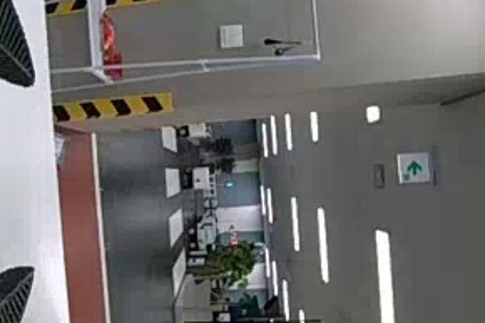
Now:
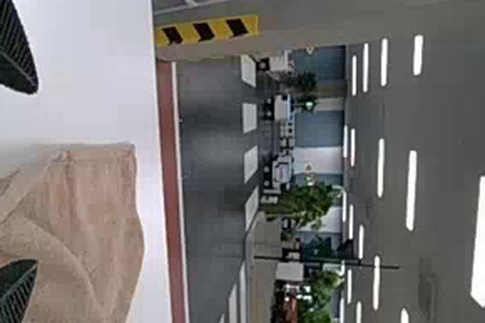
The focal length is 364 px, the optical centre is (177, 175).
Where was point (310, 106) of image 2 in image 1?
[228, 168]
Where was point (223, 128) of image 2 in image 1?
[146, 192]
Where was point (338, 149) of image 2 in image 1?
[257, 208]
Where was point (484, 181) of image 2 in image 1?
[378, 234]
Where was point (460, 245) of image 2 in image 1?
[369, 294]
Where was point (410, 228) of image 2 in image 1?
[326, 280]
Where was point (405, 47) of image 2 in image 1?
[303, 119]
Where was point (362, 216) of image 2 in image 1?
[284, 271]
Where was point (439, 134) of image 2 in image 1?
[339, 193]
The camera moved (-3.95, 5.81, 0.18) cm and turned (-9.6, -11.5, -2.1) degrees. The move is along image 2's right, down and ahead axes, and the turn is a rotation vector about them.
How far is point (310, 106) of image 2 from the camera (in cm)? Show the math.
Match in image 1: (228, 168)
Lens distortion: small
Without the rotation = (228, 168) rotated by (9.6, 11.5, 2.1) degrees = (309, 107)
Disparity in x = 309 - 310 = -1 px, too small to triangulate
Depth by eye: about 905.8 cm
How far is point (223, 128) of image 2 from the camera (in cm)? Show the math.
Match in image 1: (146, 192)
Lens distortion: small
Without the rotation = (146, 192) rotated by (9.6, 11.5, 2.1) degrees = (220, 131)
Disparity in x = 220 - 223 = -3 px, too small to triangulate
Depth by eye: about 496.6 cm
